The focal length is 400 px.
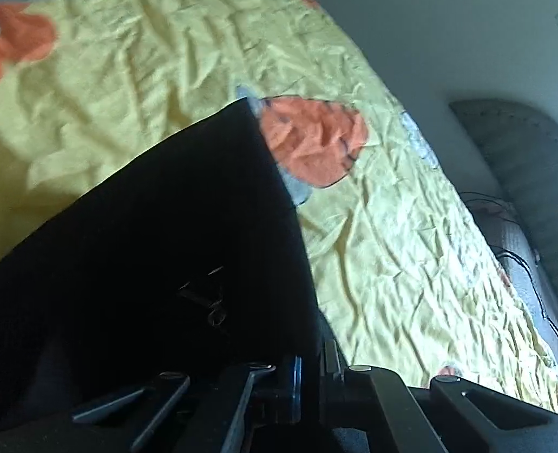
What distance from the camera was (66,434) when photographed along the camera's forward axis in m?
0.06

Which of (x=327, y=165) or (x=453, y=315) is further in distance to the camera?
(x=453, y=315)

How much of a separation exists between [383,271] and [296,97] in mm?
174

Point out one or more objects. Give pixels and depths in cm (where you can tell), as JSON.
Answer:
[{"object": "orange flower", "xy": [311, 136], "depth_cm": 34.2}, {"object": "black pants", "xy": [143, 260]}, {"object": "yellow flowered bedspread", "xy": [127, 71], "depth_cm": 21.8}]

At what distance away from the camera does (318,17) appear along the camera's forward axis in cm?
53.0

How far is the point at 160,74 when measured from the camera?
238 mm

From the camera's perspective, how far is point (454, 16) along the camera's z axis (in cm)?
109.9

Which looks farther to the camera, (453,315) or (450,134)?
(450,134)

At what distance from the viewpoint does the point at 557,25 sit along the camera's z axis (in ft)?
3.16

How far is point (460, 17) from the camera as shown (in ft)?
3.58

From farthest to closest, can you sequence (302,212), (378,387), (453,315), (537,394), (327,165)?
(537,394) > (453,315) > (327,165) > (302,212) > (378,387)

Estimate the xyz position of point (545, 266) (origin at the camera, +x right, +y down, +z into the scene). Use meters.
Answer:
(1.021, 0.139, 1.306)

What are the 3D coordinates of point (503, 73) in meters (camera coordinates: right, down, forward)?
(0.723, -0.523, 1.119)

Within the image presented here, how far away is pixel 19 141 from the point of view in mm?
149

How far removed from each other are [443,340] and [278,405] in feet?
1.09

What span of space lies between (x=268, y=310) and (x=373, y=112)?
0.41m

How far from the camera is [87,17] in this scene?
209 mm

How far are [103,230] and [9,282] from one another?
42mm
